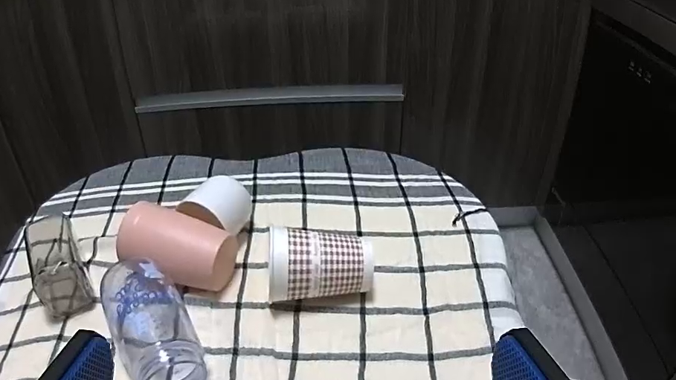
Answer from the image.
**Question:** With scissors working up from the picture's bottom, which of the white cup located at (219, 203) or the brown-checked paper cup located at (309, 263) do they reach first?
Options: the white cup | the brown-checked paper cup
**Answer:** the brown-checked paper cup

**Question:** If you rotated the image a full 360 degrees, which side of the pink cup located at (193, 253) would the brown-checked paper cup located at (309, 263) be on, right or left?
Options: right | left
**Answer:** right

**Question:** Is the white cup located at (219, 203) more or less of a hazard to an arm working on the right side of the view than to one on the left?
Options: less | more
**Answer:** less

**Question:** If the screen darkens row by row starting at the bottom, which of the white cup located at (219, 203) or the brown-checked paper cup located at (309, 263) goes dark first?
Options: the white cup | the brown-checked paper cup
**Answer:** the brown-checked paper cup

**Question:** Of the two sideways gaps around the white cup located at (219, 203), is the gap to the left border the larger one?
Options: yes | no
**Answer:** no

